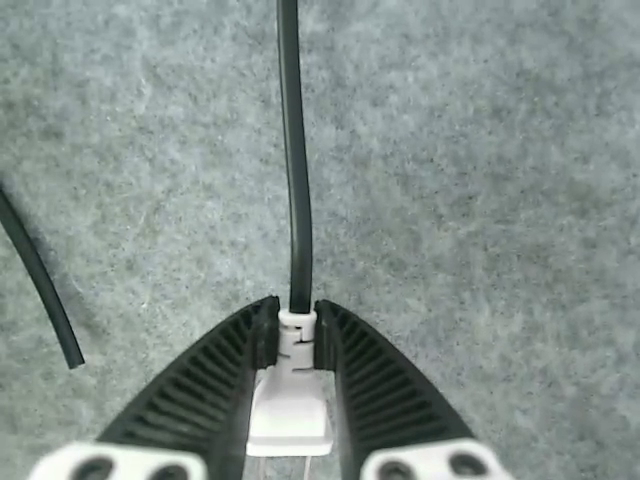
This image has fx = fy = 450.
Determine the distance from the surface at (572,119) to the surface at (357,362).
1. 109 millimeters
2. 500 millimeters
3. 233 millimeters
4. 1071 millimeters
1
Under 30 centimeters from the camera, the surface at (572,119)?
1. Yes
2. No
1
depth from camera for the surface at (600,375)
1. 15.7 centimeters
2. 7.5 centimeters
1
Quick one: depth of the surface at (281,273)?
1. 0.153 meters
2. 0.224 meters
1
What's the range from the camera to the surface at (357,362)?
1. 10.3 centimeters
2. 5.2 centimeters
1
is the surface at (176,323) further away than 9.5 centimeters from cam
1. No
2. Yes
2
